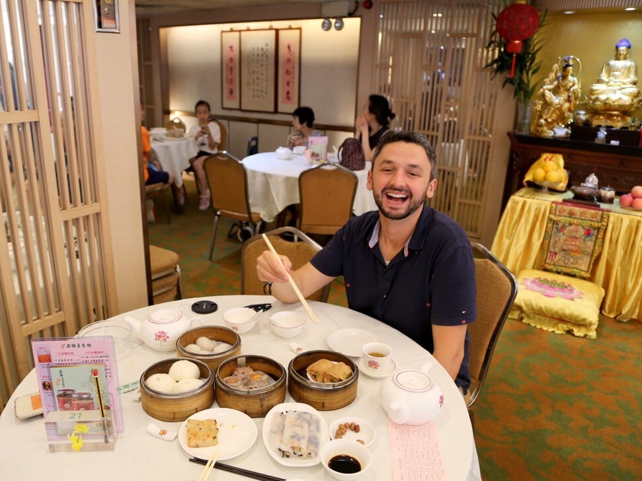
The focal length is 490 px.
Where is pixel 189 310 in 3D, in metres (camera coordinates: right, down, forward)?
(-0.45, 0.24, 1.65)

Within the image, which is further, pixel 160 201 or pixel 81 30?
pixel 160 201

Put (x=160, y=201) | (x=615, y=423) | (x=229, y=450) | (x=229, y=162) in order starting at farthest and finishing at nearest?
(x=160, y=201) → (x=229, y=162) → (x=615, y=423) → (x=229, y=450)

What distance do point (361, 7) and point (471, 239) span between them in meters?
2.73

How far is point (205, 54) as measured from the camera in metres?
7.28

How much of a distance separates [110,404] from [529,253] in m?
3.37

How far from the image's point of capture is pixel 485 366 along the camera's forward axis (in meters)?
1.82

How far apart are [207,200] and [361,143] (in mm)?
2228

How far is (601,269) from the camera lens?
3456mm

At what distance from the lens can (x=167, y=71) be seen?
7.80 metres

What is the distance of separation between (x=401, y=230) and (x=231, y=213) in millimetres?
2638

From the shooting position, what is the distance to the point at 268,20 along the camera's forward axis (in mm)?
6175

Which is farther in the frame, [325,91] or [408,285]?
[325,91]

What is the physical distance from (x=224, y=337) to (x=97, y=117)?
101 cm

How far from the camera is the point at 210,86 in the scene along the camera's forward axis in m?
7.34

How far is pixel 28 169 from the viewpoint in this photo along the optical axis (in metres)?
1.64

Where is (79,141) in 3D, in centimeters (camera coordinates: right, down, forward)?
(-89, -37, 179)

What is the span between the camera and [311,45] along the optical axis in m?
6.15

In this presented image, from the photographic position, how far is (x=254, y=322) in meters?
1.53

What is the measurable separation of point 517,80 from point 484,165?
0.86m

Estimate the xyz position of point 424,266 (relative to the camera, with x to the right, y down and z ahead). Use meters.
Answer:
(0.34, 0.09, 1.60)

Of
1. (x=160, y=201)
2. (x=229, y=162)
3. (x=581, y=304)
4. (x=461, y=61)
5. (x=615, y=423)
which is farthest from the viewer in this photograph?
(x=160, y=201)

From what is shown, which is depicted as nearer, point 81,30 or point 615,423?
point 81,30
